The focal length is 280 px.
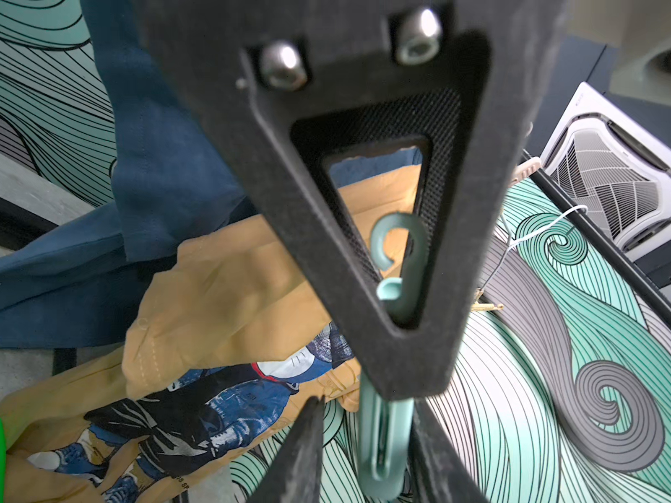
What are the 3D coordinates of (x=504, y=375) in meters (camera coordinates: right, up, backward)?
(0.338, -0.231, -0.538)

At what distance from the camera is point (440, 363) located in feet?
0.19

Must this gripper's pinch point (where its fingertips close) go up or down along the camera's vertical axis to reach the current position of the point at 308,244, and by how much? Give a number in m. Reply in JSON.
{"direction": "up", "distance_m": 0.051}

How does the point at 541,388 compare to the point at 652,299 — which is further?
the point at 541,388

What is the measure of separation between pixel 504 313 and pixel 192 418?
1.924 ft

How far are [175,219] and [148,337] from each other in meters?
0.10

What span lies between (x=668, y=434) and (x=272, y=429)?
65.9 cm

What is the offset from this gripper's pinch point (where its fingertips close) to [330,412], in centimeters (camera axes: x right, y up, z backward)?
(-1.7, -26.8, -50.7)

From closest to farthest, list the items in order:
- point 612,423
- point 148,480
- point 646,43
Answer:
point 646,43 → point 148,480 → point 612,423

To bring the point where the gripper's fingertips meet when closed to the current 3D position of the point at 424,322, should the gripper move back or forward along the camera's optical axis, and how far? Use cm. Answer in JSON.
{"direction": "back", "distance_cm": 3.8}

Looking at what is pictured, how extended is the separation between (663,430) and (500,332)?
11.11 inches

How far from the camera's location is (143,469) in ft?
1.24

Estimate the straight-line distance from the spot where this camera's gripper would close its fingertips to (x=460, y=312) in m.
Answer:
0.06

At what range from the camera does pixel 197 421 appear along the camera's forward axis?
37.3 centimetres

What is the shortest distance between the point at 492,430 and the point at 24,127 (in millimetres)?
911

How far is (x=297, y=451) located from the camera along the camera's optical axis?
0.07 m

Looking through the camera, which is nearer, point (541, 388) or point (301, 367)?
point (301, 367)

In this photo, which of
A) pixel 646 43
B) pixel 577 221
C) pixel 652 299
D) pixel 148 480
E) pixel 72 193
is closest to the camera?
pixel 646 43

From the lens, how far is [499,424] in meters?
0.51

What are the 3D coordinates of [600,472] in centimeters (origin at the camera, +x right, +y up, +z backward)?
(44.9, -35.0, -44.2)

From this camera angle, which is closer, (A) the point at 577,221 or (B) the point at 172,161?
(B) the point at 172,161

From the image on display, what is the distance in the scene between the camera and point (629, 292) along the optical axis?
1.759ft

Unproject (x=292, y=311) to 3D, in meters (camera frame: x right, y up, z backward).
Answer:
(-0.029, -0.040, -0.203)

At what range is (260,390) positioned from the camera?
38.0 centimetres

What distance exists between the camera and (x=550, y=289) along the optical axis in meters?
0.58

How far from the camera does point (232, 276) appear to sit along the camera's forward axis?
0.580 ft

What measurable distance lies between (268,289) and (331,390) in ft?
0.97
